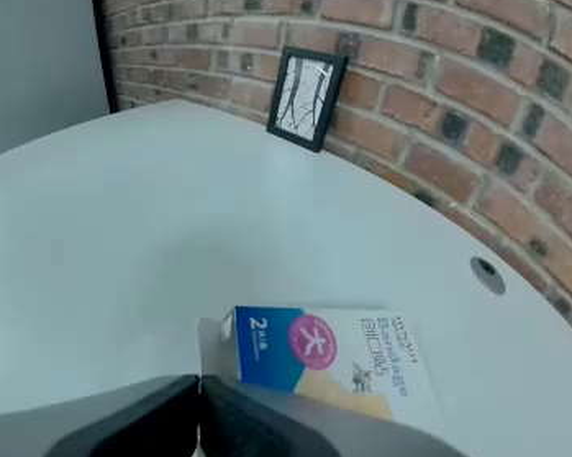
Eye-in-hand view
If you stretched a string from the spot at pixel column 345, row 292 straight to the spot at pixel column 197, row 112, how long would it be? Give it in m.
About 0.500 m.
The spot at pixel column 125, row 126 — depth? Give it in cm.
Looks like 41.3 cm.
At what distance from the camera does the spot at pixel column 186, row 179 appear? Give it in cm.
The spot at pixel column 186, row 179 sits about 29.9 cm away.
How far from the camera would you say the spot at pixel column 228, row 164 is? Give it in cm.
About 34.5 cm.
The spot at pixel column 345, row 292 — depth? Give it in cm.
About 21.9 cm from the camera.
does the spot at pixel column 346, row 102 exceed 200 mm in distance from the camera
yes
